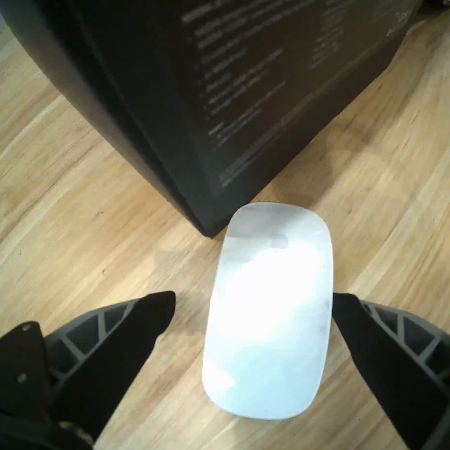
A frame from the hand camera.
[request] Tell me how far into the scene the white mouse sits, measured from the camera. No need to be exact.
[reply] ~11 centimeters.
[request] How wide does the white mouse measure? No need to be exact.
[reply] ~6 centimeters.
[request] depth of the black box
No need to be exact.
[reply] ~5 centimeters.
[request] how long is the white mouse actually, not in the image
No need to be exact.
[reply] ~11 centimeters.
